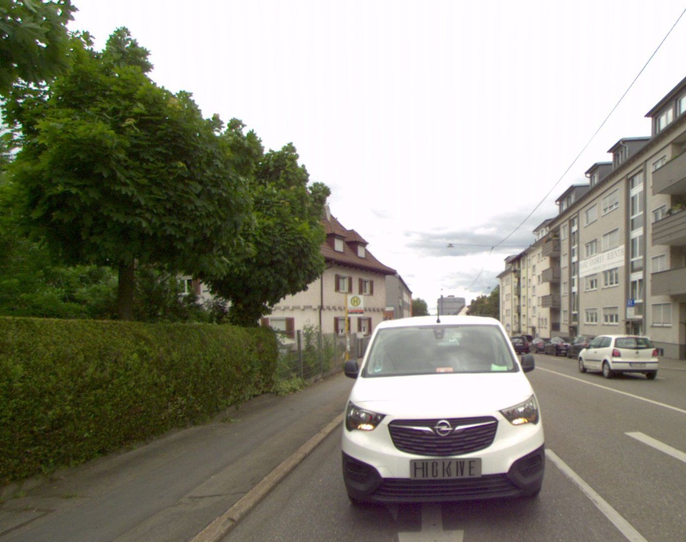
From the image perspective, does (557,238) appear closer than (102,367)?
No

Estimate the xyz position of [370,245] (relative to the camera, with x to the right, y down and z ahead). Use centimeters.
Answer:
(248, -190, 3638)

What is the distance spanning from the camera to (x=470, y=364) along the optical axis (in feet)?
16.9

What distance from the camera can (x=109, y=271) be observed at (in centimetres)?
633

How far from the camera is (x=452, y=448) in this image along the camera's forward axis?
3175mm

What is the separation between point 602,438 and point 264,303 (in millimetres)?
7425

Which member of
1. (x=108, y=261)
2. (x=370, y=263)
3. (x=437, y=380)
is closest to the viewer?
(x=437, y=380)

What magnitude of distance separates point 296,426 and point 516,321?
66.3 meters

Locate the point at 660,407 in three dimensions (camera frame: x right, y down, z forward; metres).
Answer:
(6.58, 2.78, 8.08)

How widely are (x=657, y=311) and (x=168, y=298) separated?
81.3 feet

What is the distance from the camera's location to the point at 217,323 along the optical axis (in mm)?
11344

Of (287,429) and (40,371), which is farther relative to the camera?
(287,429)

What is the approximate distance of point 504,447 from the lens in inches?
126

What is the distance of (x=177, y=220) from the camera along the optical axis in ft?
21.0

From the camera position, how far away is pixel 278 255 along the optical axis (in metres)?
10.0

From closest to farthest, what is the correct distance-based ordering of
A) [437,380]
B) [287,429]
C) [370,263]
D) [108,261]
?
[437,380] < [108,261] < [287,429] < [370,263]

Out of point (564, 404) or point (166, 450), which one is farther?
point (564, 404)

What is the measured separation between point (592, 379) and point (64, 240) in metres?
14.4

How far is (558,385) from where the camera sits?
12395mm

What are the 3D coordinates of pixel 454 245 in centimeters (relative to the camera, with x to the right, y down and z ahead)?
(854, -197, 3410)

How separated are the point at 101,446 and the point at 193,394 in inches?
74.6

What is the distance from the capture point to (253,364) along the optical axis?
31.9 feet

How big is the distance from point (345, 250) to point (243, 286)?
949 inches
